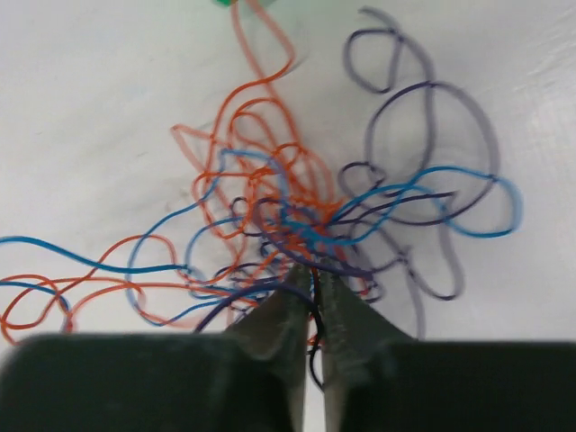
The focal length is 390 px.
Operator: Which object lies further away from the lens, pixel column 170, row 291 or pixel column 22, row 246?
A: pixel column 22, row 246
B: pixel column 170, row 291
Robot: A
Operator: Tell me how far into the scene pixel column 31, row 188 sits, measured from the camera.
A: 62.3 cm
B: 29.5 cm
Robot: B
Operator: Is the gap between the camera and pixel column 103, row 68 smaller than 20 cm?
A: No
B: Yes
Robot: A
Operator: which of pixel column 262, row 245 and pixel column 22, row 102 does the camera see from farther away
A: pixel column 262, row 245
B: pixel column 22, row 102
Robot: B
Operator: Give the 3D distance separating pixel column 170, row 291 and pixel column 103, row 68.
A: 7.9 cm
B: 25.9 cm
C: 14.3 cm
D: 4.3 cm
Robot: C
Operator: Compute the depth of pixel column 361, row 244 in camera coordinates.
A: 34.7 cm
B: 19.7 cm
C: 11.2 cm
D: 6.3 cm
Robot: B
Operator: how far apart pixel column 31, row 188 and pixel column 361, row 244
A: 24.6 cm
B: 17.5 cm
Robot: A
